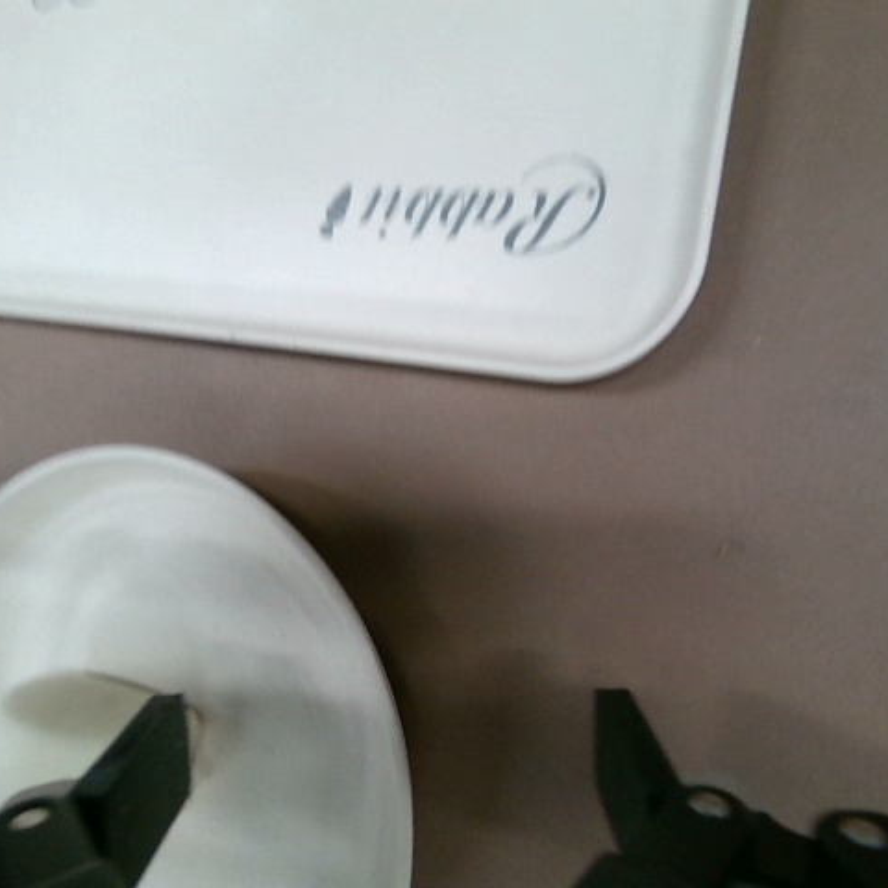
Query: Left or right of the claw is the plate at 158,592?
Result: Left
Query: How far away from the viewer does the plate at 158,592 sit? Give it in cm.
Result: Around 22.0cm
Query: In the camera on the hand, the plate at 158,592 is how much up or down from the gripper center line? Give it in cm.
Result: Up 0.8cm
